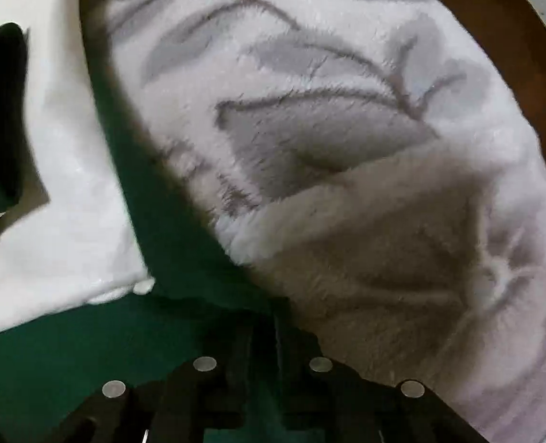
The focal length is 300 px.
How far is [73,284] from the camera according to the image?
4.19 inches

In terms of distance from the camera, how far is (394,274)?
0.342ft

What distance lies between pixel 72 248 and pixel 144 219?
0.040 metres

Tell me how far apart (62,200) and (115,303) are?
0.049 meters

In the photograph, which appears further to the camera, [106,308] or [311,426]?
[106,308]

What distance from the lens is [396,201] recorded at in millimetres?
102

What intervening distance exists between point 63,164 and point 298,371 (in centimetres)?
11.5

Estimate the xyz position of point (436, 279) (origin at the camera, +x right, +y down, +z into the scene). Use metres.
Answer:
(0.064, 0.022, 0.103)

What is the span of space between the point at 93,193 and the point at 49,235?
35mm

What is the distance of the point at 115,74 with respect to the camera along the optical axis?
10.6cm

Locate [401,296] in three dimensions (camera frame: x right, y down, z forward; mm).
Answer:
(49, 28, 105)

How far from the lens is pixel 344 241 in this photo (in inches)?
4.13

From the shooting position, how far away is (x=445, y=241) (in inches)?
4.02

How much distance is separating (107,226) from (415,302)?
122 mm

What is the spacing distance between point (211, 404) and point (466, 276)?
10.4 cm

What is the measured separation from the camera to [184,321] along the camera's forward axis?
10.2 cm

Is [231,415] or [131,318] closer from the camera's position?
[231,415]

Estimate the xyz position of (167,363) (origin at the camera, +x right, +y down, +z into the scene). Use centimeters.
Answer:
(-4.0, 5.4, 9.9)

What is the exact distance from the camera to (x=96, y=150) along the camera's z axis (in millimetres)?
98

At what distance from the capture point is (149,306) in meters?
0.106

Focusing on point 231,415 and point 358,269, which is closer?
point 231,415
